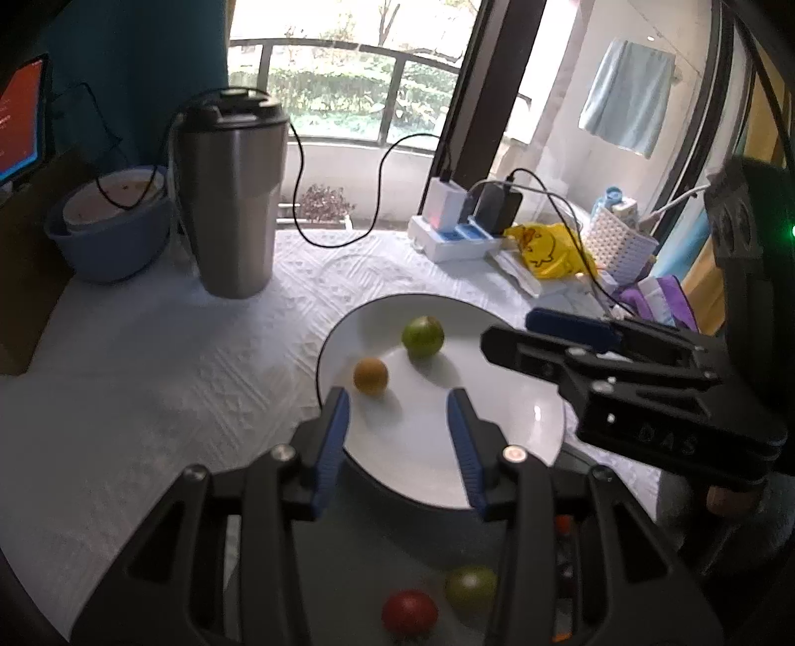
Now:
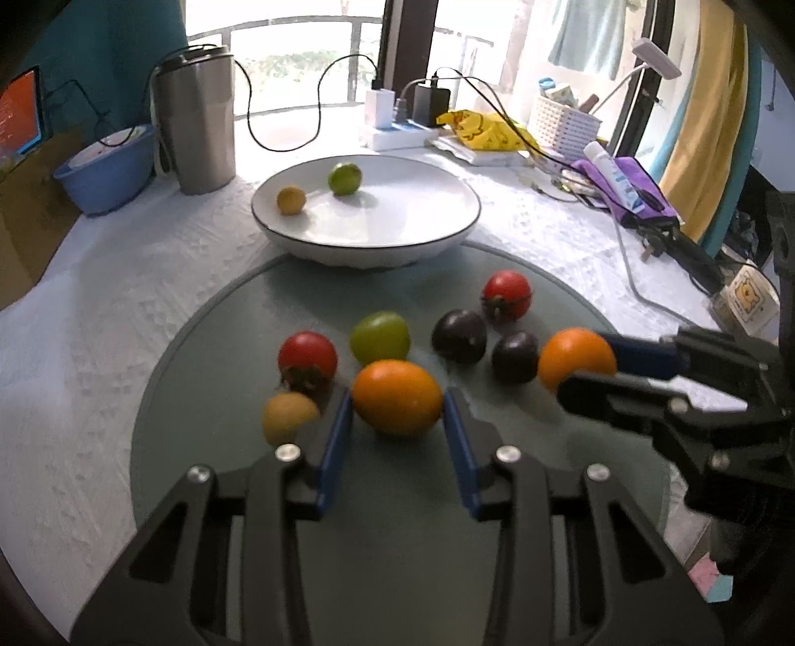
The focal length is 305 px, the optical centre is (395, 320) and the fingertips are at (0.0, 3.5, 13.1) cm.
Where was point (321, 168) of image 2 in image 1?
[394, 312]
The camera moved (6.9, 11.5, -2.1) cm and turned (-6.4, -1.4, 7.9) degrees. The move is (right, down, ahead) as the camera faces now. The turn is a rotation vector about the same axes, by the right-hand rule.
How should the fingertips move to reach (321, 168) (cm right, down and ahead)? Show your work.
In image 1: (394, 312)
Lens distortion: too large to triangulate
Depth by eye ~ 26.4 cm
Right of the camera ~ -7.2 cm
Down from the camera ~ -14.8 cm
From the fingertips = (right, down, depth) - fingertips = (-7.2, -14.8, 26.4) - (0.0, 3.5, 13.1) = (-7.2, -18.3, 13.3) cm
Between the fingers? no
